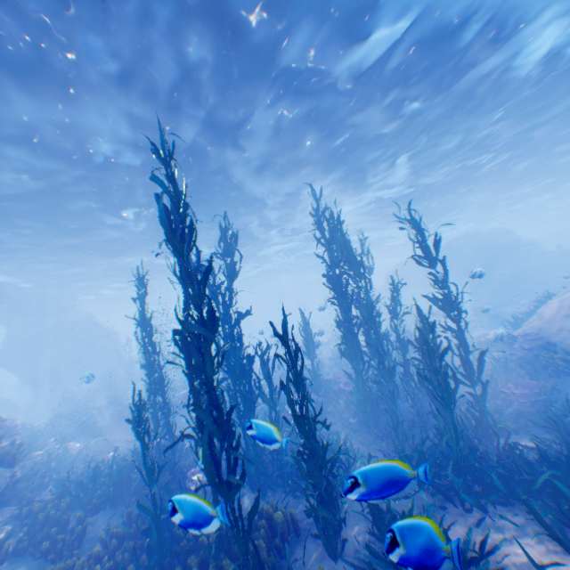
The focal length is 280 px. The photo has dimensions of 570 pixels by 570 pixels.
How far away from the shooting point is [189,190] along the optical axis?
50.8ft

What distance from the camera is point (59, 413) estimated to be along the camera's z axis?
2767 centimetres

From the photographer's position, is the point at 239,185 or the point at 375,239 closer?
the point at 239,185

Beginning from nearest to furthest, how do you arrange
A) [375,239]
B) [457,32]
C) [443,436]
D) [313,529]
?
[313,529] < [443,436] < [457,32] < [375,239]

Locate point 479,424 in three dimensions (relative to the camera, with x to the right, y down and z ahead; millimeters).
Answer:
(5329, 3817, 7805)

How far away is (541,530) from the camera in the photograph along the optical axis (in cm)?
485

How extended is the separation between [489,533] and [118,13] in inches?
528

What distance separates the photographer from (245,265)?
124ft

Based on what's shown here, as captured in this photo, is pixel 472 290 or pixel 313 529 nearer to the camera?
pixel 313 529

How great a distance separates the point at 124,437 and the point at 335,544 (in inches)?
531

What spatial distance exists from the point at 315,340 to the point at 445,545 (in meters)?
12.7

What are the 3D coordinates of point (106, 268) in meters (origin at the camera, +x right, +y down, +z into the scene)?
(-16.43, -1.52, 26.22)

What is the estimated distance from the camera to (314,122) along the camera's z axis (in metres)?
12.1

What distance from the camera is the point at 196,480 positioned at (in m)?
8.34

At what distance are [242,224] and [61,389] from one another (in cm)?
2411

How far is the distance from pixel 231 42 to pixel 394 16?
4800 mm

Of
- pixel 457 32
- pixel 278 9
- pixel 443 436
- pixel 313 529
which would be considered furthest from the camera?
pixel 457 32

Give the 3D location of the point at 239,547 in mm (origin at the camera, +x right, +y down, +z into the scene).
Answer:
(-753, 4303, 4676)

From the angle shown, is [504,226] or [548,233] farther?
[504,226]

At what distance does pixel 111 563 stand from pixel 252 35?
44.3ft

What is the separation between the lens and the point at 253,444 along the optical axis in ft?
25.4

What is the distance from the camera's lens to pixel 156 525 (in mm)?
6109

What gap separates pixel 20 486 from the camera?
9.00 metres
